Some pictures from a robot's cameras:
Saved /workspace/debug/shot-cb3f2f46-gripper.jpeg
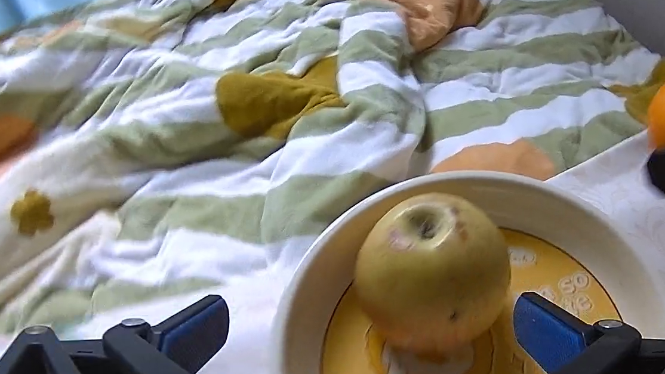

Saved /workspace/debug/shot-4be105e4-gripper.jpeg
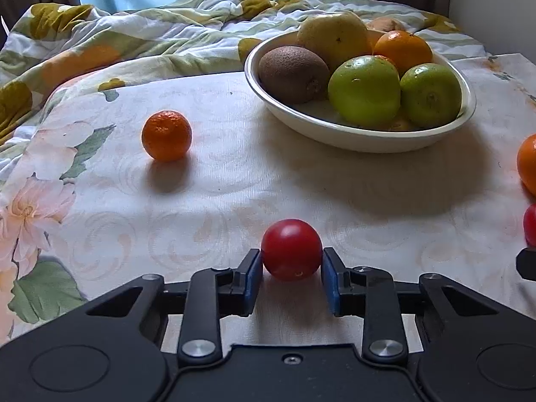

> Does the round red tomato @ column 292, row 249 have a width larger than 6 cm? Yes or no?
no
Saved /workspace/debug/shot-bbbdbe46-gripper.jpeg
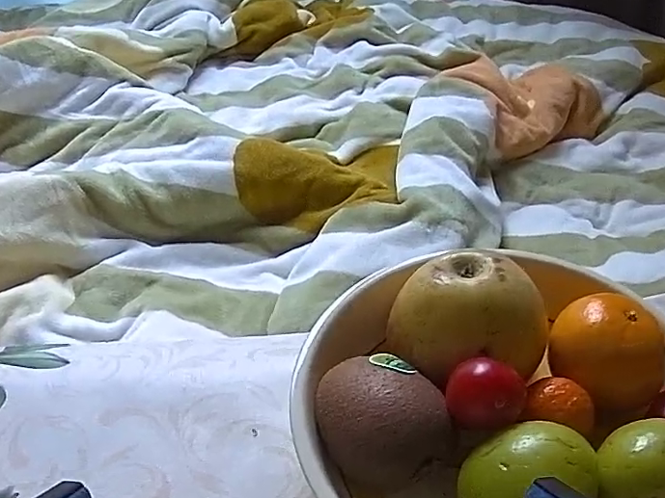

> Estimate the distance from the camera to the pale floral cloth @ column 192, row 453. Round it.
32 cm
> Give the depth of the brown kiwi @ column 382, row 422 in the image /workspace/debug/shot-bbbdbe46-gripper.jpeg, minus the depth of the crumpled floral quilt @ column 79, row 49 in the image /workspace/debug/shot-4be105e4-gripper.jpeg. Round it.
-37 cm
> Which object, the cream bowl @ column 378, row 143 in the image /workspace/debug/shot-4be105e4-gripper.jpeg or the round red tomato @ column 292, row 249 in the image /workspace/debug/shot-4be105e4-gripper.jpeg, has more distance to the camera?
the cream bowl
